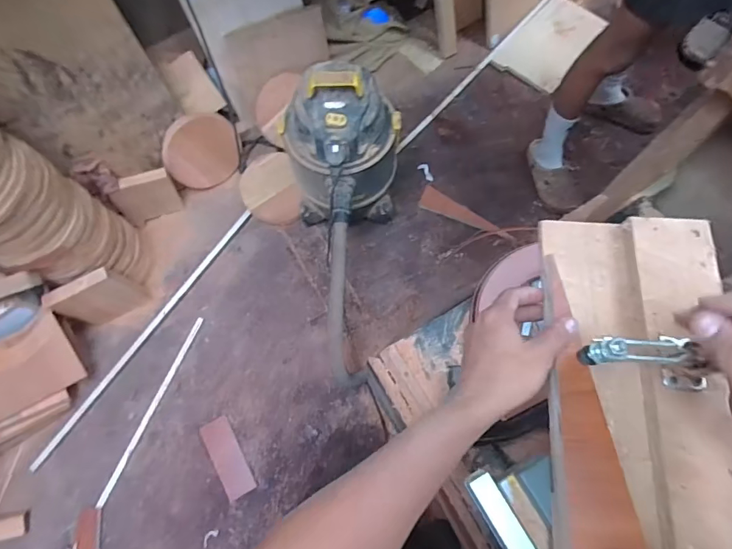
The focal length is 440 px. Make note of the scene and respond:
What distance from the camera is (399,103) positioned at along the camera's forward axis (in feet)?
4.96

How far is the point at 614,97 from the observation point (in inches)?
58.83

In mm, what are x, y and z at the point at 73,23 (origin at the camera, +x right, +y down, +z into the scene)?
(-684, -587, 1029)

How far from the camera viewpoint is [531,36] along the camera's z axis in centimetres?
168.5

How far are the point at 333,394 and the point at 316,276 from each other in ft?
1.18

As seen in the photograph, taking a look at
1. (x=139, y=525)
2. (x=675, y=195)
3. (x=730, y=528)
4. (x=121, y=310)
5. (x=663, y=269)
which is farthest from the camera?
(x=121, y=310)

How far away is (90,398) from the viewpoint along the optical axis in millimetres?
1272

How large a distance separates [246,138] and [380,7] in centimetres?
70.6

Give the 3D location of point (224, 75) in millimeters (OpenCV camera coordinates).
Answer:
(-450, -634, 1400)

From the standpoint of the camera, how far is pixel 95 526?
3.898 ft

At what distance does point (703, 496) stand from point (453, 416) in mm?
223

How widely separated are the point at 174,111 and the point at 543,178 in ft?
3.83

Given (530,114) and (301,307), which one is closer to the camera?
(301,307)

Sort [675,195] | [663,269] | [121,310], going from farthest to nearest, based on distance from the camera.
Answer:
[121,310], [675,195], [663,269]

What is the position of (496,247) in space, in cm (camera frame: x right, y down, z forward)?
(40.8, -8.5, 138.0)

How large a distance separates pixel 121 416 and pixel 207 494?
34.7cm

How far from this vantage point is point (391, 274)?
4.522ft

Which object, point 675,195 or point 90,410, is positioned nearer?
point 675,195

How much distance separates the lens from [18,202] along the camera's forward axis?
0.90 m

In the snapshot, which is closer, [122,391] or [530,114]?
[122,391]

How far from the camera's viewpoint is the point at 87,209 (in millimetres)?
1099

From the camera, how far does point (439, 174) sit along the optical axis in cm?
151.6

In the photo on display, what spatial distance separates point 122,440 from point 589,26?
2.18 meters
